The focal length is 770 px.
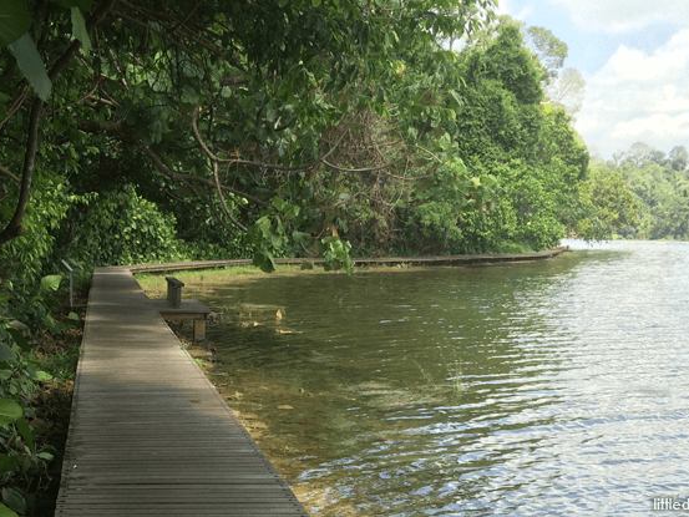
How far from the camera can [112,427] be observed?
6373mm

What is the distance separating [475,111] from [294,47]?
3452cm

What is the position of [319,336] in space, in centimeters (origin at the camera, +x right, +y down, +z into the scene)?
(-49, 154, 1520)

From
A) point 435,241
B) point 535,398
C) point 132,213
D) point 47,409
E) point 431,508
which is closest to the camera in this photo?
point 431,508

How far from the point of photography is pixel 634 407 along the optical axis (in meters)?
9.86

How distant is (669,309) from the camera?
2132cm

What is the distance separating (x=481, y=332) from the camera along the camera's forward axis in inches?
640

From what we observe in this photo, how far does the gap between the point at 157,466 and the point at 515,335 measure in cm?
1146

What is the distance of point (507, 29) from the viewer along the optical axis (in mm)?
41575

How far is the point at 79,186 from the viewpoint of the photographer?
16.4m

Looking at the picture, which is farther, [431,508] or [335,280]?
[335,280]

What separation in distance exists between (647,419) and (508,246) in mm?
35688

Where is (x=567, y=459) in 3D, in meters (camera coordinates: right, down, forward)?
(2.22, 2.00, 7.66)

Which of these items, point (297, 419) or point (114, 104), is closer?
point (114, 104)

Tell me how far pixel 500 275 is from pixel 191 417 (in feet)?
85.9

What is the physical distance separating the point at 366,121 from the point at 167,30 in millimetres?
9720

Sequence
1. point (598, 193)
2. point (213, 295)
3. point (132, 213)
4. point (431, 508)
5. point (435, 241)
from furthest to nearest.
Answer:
point (598, 193) → point (435, 241) → point (132, 213) → point (213, 295) → point (431, 508)

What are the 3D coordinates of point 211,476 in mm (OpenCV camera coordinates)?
(-905, 1482, 5266)

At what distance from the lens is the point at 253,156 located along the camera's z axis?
1012cm

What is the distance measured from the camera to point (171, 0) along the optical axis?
250 inches

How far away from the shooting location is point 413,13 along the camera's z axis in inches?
293

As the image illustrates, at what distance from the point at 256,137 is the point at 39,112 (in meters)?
4.78

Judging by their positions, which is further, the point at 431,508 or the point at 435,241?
the point at 435,241
